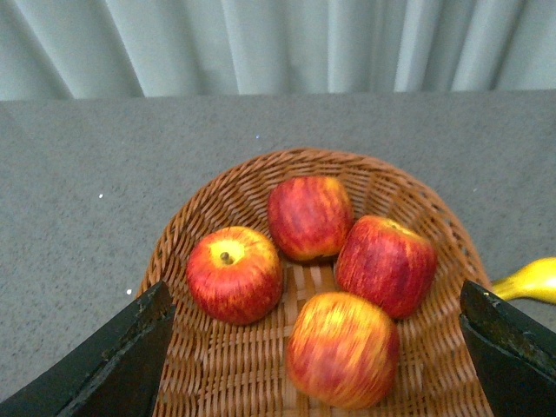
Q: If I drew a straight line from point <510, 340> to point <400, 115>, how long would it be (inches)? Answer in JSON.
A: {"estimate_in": 17.5}
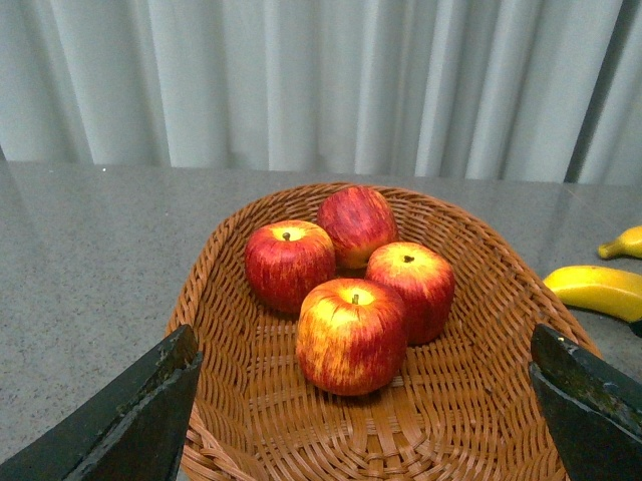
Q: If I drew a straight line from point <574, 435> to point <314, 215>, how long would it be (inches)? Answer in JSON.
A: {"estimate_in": 13.6}
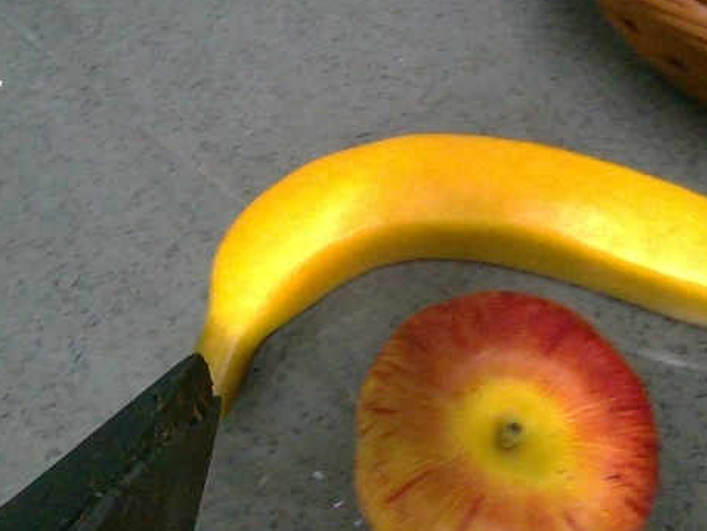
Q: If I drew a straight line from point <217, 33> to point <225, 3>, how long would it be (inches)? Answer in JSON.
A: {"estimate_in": 0.8}
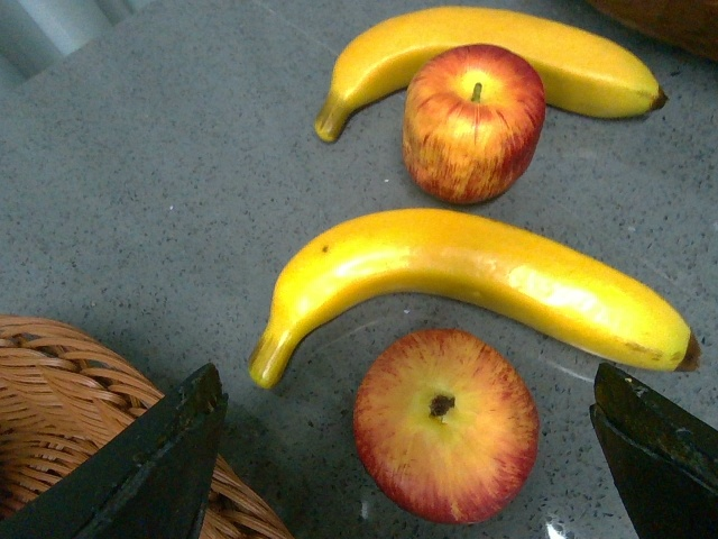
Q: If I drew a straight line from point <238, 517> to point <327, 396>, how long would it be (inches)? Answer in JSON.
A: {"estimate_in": 3.3}
